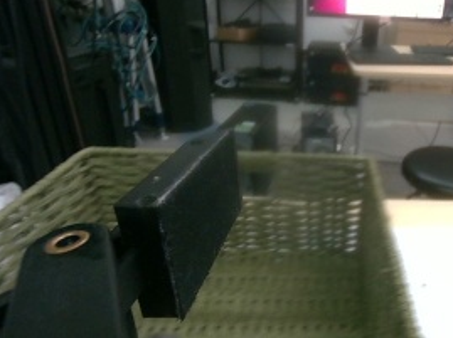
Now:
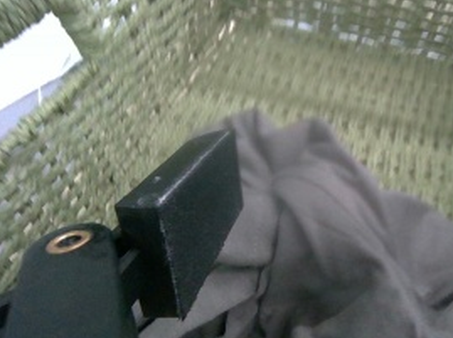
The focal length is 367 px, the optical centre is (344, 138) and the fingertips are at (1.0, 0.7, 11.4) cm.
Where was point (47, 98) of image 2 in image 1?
out of view
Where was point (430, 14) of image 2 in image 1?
[270, 222]
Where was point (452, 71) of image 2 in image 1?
[299, 261]
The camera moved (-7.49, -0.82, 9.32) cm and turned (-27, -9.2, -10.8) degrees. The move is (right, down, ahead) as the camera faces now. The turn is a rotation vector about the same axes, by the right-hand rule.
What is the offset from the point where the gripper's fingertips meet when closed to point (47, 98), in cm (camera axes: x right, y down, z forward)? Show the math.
Same point in image 1: out of view, so can't triangulate
Depth by eye: about 15.5 cm
Right of the camera: about -12.7 cm
Down from the camera: about -1.7 cm
Offset = (right, down, depth) - fingertips = (-12.7, -1.7, 15.5) - (1.0, 0.7, 11.4) = (-13.7, -2.4, 4.1) cm
Between the fingers? no
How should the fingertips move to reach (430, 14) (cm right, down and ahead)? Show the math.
Same point in image 1: (270, 222)
Lens distortion: small
Corrected for the turn = (270, 222) rotated by (27, 9.2, 10.8) degrees = (332, 37)
Disparity in x = 332 - 430 = -98 px
Pixels from centre = 332 - 344 = -12 px
Depth = (focal length * move right - pixels from centre * move ahead) / disparity = (367 * (-7.49) - (-12) * 9.32) / (-98) = (-2748.83 - (-111.84)) / (-98) = -2636.99 / (-98) = 26.9 cm
Right of the camera = (x - centre x) * depth / focal length = (430 - 344) * 26.9 / 367 = 6.3 cm
Down from the camera = (y - centre y) * depth / focal length = (14 - 138) * 26.9 / 367 = -9.1 cm
Offset = (right, down, depth) - fingertips = (6.3, -9.1, 26.9) - (1.0, 0.7, 11.4) = (5.3, -9.8, 15.5) cm
Between the fingers? no
